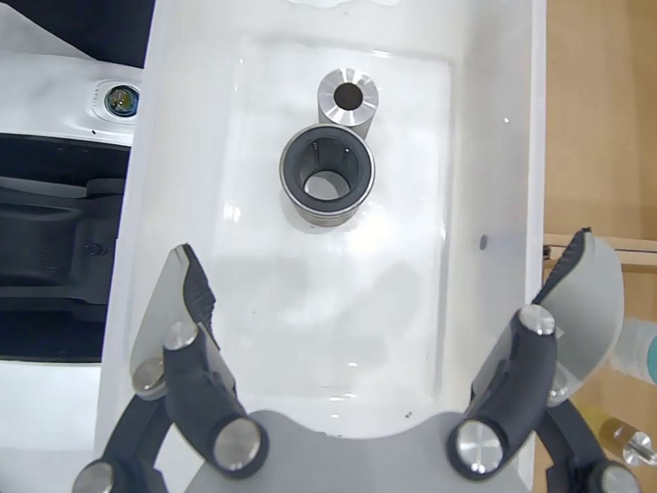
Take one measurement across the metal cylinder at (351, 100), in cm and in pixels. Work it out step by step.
Actual size ≈ 3.8 cm
Edge pixels: (318, 88), (376, 110)
Apparent size = √((376 − 318)² + (110 − 88)²) = 62 px
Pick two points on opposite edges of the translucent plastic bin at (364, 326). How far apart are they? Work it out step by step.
Actual size ≈ 19.2 cm
Edge pixels: (130, 166), (541, 215)
Apparent size = √((541 − 130)² + (215 − 166)²) = 414 px
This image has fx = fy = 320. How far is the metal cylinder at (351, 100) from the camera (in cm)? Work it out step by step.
Distance = focal length × actual size / apparent size = 320 × 3.8 / 62 = 19.6 cm
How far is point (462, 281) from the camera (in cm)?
23.4
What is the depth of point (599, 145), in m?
0.273
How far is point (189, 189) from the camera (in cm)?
20.5
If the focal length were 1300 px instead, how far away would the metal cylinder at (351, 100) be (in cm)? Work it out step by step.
Distance = focal length × actual size / apparent size = 1300 × 3.8 / 62 = 79.7 cm
